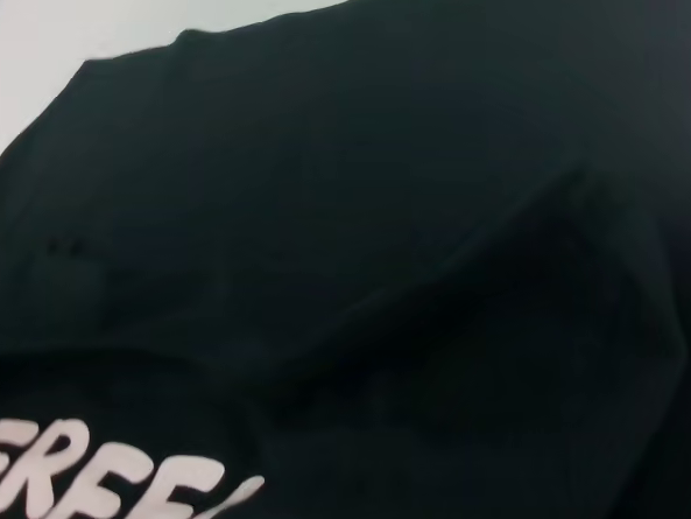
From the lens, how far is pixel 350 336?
0.321 metres

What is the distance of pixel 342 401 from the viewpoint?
30.2 cm

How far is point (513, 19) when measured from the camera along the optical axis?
0.450m

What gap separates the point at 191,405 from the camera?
33.0 cm

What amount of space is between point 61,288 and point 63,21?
18.94 inches

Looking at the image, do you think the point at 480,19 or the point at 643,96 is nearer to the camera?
the point at 643,96

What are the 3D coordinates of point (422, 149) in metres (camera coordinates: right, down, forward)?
(0.043, -0.061, 0.396)

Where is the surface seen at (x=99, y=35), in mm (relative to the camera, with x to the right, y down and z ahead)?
(-249, -227, 724)

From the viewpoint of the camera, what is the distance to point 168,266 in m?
0.410

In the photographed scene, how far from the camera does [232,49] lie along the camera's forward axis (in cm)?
57.9

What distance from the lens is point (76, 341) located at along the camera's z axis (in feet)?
1.290

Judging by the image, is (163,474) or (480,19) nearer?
(163,474)

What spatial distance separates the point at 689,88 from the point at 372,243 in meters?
0.173

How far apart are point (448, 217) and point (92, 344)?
20.4 centimetres

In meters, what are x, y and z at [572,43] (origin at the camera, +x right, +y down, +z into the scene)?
(0.131, -0.124, 0.411)

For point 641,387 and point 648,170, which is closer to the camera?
point 641,387

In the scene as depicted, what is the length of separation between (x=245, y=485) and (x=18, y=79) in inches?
23.15

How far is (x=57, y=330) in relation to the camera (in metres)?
0.406

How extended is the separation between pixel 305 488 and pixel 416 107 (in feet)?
0.789

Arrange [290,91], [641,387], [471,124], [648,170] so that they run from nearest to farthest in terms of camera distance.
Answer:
[641,387] → [648,170] → [471,124] → [290,91]

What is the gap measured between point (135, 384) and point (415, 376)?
0.476ft

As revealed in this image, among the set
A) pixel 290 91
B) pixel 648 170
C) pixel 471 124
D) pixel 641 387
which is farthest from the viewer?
pixel 290 91

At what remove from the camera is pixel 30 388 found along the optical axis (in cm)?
37.9
